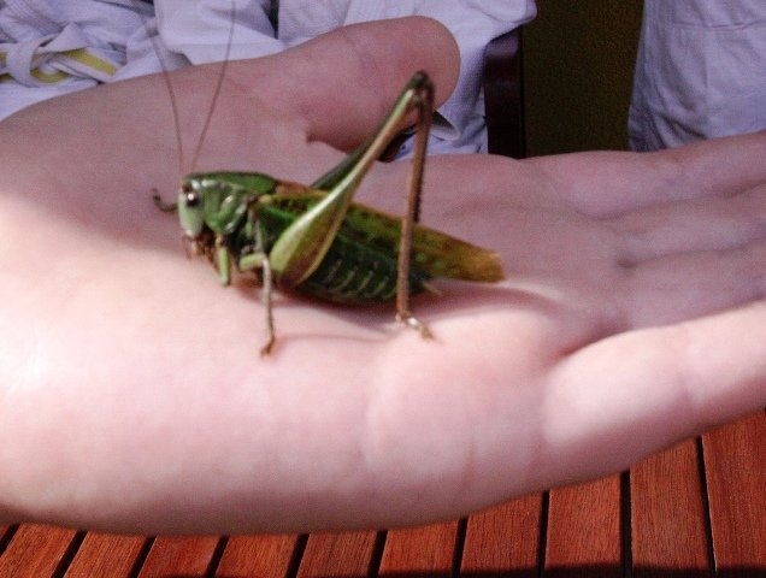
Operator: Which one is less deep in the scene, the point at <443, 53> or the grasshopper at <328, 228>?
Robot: the grasshopper at <328, 228>
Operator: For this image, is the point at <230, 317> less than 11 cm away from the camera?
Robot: no
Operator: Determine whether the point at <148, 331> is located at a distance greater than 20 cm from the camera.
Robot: no
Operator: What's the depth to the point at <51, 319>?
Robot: 15.7 cm
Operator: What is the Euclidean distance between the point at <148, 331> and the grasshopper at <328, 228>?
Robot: 2.6 cm
